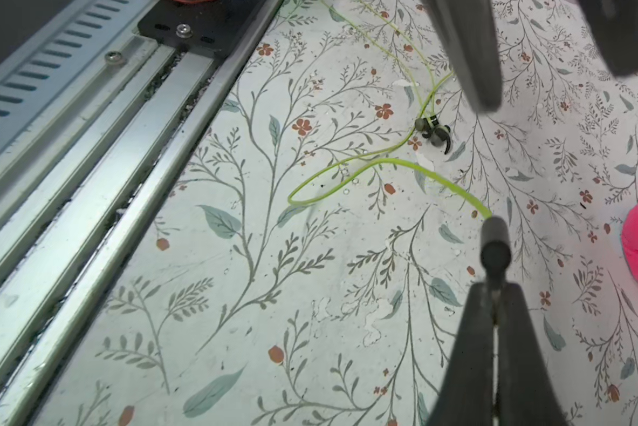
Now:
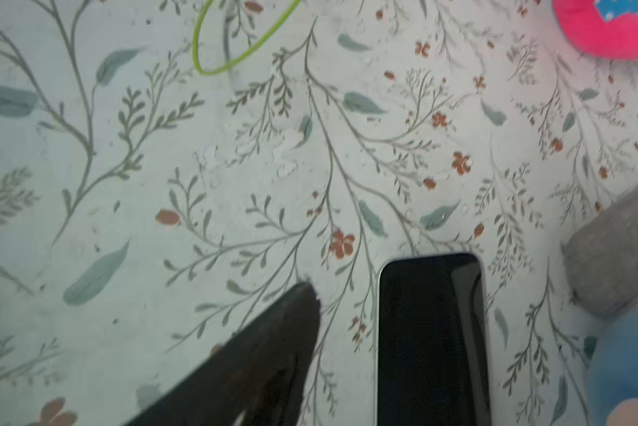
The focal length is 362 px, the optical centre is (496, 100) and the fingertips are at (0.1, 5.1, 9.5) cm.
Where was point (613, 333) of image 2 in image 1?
out of view
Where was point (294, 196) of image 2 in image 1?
[369, 368]
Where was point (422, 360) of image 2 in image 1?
out of view
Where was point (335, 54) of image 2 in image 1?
[434, 240]
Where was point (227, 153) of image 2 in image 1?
[334, 308]
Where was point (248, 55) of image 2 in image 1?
[374, 226]
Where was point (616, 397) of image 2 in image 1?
out of view
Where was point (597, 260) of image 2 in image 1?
out of view
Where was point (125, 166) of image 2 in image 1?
[267, 297]
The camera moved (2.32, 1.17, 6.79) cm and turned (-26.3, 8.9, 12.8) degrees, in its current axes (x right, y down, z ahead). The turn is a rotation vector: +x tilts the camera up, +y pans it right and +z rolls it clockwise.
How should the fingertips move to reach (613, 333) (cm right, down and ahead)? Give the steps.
Match in image 1: out of view, so can't triangulate
Estimated depth ≈ 26.8 cm
Right of the camera ≈ 8.7 cm
Down from the camera ≈ 16.2 cm
From the fingertips = (right, down, depth) - fingertips = (8.7, 16.2, 26.8) - (0.1, 5.1, 9.5) = (8.6, 11.1, 17.3) cm
Between the fingers? no
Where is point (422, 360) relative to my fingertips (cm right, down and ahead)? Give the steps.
Match in image 1: out of view, so can't triangulate
Estimated depth ≈ 22.8 cm
Right of the camera ≈ -4.7 cm
Down from the camera ≈ 15.3 cm
From the fingertips = (right, down, depth) - fingertips = (-4.7, 15.3, 22.8) - (0.1, 5.1, 9.5) = (-4.8, 10.2, 13.3) cm
Between the fingers? no
